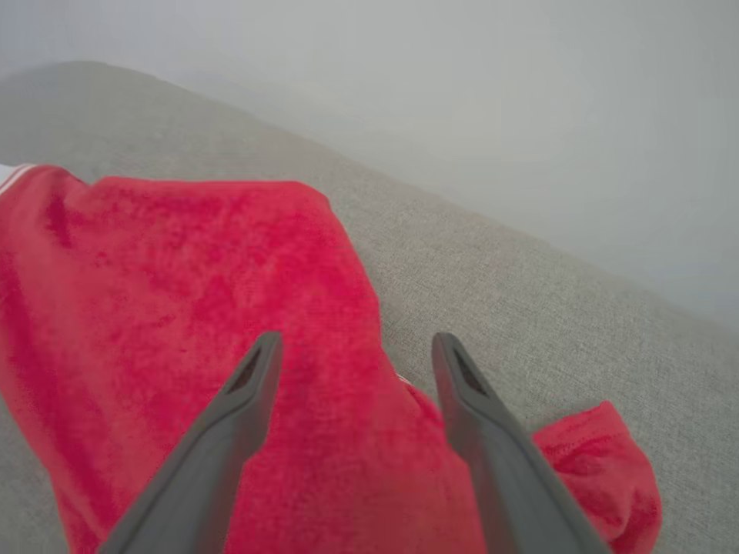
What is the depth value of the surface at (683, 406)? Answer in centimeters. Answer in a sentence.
The camera is separated from the surface at (683, 406) by 20.5cm.
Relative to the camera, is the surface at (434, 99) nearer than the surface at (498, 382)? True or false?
false
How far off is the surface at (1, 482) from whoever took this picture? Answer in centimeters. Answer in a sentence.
From where the picture was taken, the surface at (1, 482) is about 15.3cm away.
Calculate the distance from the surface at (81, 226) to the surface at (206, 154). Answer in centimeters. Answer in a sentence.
The surface at (81, 226) and the surface at (206, 154) sit about 13.0cm from each other.
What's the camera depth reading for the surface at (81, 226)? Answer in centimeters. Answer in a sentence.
The distance between the lens and the surface at (81, 226) is 19.5cm.
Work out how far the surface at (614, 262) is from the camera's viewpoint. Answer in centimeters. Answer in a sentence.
Relative to the camera, the surface at (614, 262) sits at a depth of 43.2cm.
